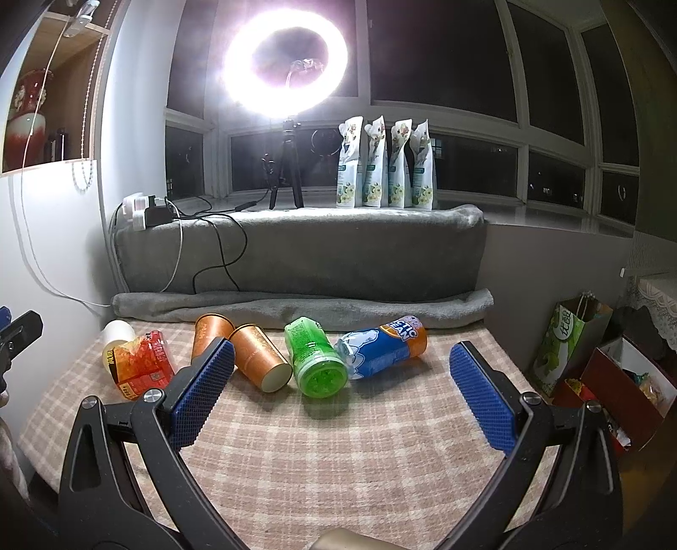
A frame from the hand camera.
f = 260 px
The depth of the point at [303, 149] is 113.6 centimeters.
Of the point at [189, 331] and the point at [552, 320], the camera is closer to the point at [189, 331].
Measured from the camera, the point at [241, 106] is 99.5 centimeters away.
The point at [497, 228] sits 44.1 centimeters from the camera.
